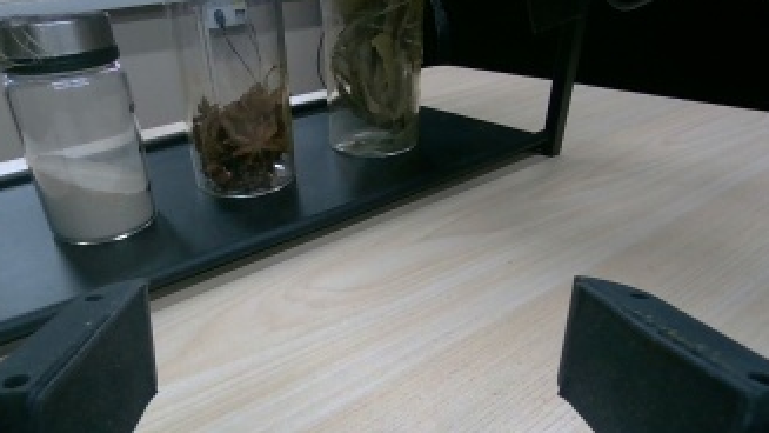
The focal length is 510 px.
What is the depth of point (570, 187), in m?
0.316
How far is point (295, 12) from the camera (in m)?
1.677
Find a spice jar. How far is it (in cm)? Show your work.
Pixel: (55, 52)
Opposite edges: (44, 18), (111, 239)
Size in pixels = sqrt((111 - 44)^2 + (239 - 18)^2) = 231 px
Physical size ≈ 10.6 cm
Depth = focal length * physical size / size in pixels = 510 * 10.6 / 231 = 23.4 cm
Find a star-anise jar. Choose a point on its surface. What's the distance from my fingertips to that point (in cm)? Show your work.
Where the fingertips would meet: pixel (360, 299), depth ≈ 11.4 cm
Star-anise jar: pixel (224, 27), depth ≈ 26.3 cm
Forward = object depth - fingertip depth = 26.3 - 11.4 = 14.9 cm
Right of the fingertips ≈ -5.7 cm
Down from the fingertips ≈ -13.1 cm
Straight-line distance = sqrt(forward^2 + right^2 + down^2) = sqrt(14.9^2 + (-5.7)^2 + (-13.1)^2) = 20.6 cm
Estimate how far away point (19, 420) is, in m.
0.061
